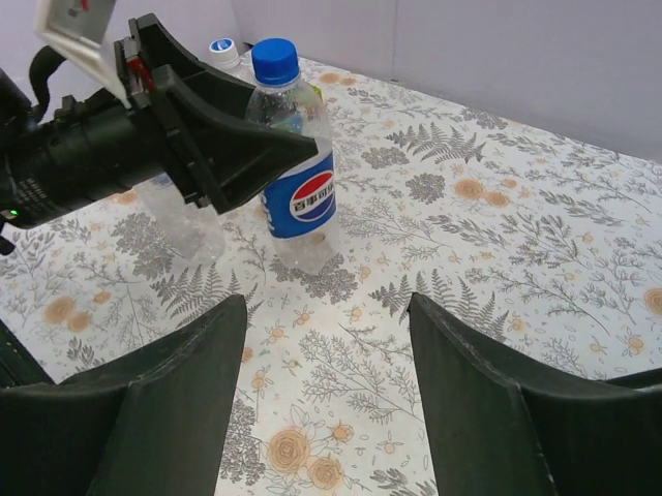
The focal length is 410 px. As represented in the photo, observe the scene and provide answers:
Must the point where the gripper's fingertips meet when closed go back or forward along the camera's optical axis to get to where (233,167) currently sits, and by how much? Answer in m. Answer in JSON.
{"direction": "forward", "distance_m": 0.123}

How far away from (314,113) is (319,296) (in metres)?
0.251

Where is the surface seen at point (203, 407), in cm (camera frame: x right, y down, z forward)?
(-3.2, 3.9, 10.0)

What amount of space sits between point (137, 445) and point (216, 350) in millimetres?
44

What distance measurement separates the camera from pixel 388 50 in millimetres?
728

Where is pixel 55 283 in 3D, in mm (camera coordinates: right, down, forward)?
(-378, 43, 551)

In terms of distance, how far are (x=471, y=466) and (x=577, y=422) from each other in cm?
4.4

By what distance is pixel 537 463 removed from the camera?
0.061 metres

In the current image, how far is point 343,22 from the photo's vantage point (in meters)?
0.743

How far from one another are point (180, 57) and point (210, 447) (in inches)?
10.31

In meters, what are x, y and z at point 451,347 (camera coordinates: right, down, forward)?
(0.029, 0.023, 0.099)

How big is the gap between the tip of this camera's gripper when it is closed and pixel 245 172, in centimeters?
16.2

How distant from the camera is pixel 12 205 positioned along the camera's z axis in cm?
24.6

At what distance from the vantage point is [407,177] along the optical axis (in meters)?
0.604

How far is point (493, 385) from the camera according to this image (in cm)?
7.4

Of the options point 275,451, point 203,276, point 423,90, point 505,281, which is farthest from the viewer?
point 423,90

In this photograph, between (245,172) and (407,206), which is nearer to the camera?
(245,172)

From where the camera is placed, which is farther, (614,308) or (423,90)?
(423,90)

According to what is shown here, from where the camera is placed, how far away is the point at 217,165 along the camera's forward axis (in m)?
0.266

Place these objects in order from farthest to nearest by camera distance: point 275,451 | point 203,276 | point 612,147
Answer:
point 612,147 > point 203,276 > point 275,451

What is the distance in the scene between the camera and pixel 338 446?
0.389 metres

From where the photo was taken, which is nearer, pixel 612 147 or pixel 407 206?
pixel 407 206

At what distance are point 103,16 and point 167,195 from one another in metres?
0.269

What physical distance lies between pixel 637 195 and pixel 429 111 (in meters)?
0.333

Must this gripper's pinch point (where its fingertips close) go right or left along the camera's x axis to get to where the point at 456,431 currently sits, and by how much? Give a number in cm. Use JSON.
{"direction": "right", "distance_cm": 3.1}

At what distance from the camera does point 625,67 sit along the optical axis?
1.747 feet

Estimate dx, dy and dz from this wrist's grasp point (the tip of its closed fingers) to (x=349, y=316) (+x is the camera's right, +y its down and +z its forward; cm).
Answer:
(2.2, 5.5, 32.4)
